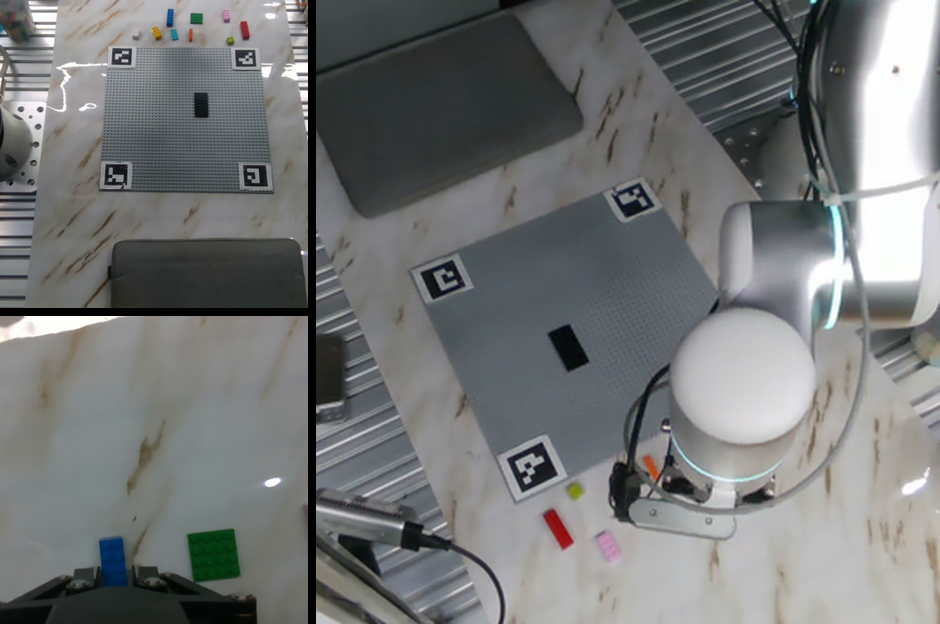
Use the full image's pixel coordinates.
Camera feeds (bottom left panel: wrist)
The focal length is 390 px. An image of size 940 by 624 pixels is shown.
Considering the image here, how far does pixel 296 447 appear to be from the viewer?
0.914ft

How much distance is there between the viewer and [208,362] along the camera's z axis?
27.3 cm

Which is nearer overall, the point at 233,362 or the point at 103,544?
the point at 103,544

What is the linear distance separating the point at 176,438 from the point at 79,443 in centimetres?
6.7

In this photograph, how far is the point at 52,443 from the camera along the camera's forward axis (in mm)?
259

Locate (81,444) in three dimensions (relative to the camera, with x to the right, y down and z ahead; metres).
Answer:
(-0.049, -0.017, 0.261)

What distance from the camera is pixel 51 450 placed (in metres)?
0.26

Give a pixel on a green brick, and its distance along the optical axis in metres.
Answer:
[215, 554], 0.268 metres

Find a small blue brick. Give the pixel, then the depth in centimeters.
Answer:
(113, 560), 25.2 centimeters

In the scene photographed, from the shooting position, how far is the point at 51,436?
259mm

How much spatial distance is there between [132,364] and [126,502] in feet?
0.31

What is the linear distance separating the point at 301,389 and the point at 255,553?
0.12 m

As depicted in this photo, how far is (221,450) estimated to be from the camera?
0.27m

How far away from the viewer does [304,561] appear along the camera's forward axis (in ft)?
0.91

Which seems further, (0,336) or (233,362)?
(233,362)

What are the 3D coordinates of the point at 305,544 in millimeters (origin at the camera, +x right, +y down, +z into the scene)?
(104, 52, 278)

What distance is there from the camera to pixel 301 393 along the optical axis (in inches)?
11.02

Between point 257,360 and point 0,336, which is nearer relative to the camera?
point 0,336

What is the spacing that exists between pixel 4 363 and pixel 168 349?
0.370ft
